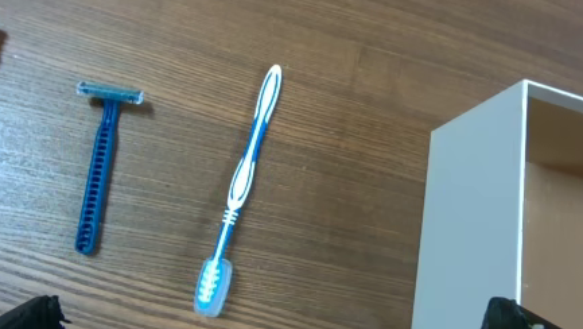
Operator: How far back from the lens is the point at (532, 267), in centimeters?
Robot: 35.7
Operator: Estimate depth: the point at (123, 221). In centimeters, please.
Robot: 28.7
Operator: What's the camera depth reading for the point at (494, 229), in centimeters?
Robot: 25.7
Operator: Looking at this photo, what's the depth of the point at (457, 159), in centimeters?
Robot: 31.8
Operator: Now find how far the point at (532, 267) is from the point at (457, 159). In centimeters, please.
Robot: 12.1
